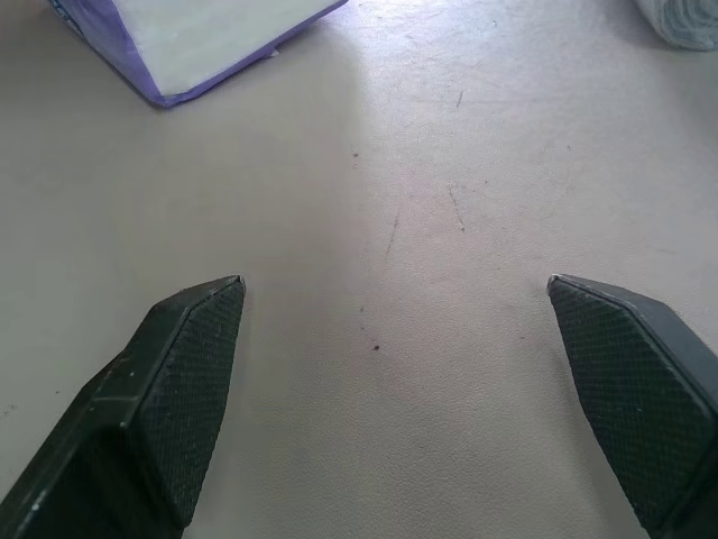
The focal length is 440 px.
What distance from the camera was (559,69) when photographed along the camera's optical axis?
0.15 meters

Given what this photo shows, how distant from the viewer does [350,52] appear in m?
0.16

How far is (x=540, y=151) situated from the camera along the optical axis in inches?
5.23

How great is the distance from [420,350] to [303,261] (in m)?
0.04

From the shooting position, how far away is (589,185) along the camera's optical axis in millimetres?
125

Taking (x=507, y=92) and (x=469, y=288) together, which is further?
(x=507, y=92)

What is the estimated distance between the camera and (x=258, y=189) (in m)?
0.13

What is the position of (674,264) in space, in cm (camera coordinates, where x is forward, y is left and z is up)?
(10.9, -7.8, 0.2)

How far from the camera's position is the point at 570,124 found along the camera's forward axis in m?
0.14

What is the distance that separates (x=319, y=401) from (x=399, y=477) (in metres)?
0.02

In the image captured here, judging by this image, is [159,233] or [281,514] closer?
[281,514]

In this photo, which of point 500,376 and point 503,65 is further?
point 503,65

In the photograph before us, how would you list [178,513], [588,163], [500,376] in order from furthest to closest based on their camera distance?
[588,163] > [500,376] > [178,513]

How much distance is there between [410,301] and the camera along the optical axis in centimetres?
10.6

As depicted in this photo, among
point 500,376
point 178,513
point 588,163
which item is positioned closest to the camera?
point 178,513

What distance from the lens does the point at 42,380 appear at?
9.3 centimetres

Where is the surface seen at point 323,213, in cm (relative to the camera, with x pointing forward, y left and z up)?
(12.2, 1.0, 1.6)

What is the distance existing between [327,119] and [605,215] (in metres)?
0.09

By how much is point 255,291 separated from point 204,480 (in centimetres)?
4.3

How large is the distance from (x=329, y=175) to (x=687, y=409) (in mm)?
100

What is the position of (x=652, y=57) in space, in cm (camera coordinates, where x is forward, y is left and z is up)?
(15.6, -10.4, 7.6)

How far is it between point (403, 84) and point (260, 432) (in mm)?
121

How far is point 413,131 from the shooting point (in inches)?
5.48
